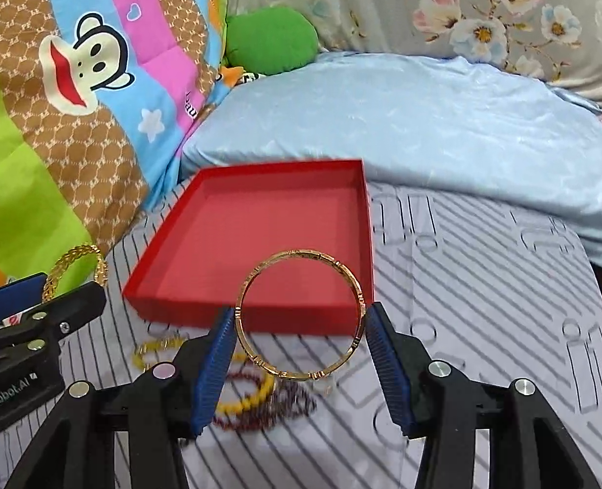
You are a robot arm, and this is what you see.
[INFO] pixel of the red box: (266,222)
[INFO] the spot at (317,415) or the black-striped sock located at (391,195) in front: no black-striped sock in this image
